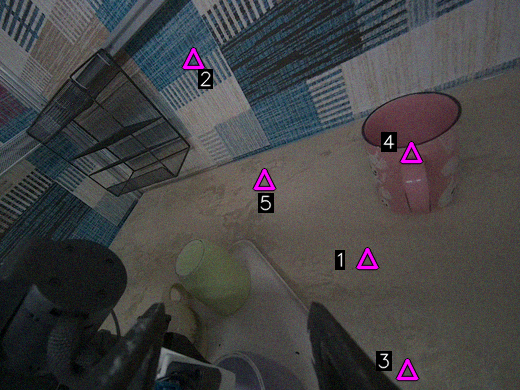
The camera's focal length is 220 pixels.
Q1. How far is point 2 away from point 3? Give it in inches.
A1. They're about 23.5 inches apart.

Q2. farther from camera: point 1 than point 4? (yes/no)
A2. Yes.

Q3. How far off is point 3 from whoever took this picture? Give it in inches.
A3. Roughly 8.9 inches from the viewpoint.

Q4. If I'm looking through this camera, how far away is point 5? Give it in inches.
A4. Somewhere near 20.4 inches.

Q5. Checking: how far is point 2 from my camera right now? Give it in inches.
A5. Approximately 19.3 inches.

